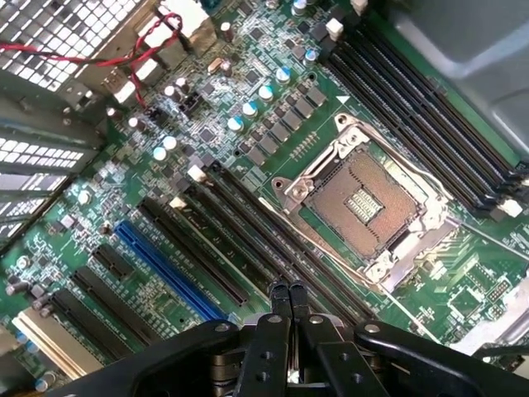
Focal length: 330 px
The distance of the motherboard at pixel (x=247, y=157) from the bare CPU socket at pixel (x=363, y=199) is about 77 millimeters.
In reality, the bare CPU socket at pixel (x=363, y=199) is 58 millimeters wide.
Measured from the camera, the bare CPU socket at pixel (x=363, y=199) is 205 millimeters away.
